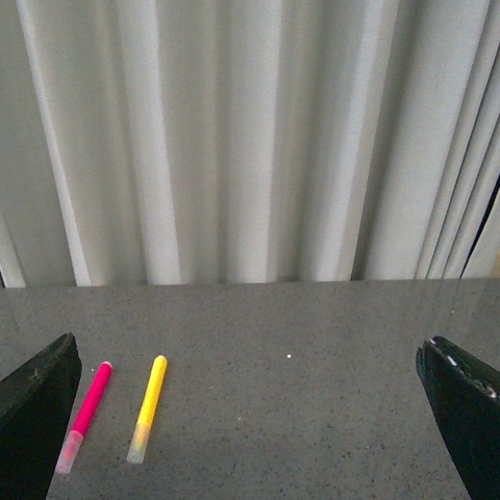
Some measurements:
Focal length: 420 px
How far do the fingertips need to slide left or right to match up with the pink pen in mm?
left 139

Along the viewing direction, how far away is the pink pen in mm? Leave out the unit.
403

Does the robot need to move its hand up or down, as its camera sees things, to point at the pink pen?
down

